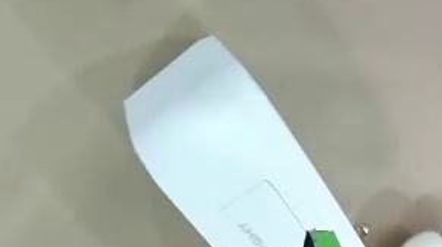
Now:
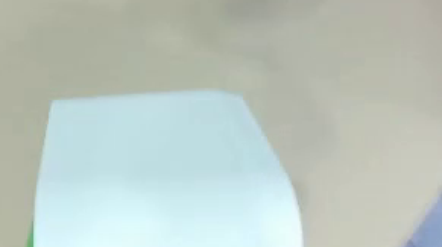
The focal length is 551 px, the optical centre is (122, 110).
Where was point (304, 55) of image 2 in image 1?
[434, 38]
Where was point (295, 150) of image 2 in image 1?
out of view
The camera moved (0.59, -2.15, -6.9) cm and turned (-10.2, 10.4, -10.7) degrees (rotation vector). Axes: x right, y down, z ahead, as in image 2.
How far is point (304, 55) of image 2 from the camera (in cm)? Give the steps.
Same point in image 1: (434, 38)
Lens distortion: too large to triangulate
Depth: about 33.4 cm
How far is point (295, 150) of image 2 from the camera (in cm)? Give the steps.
Same point in image 1: out of view, so can't triangulate
Depth: about 37.6 cm
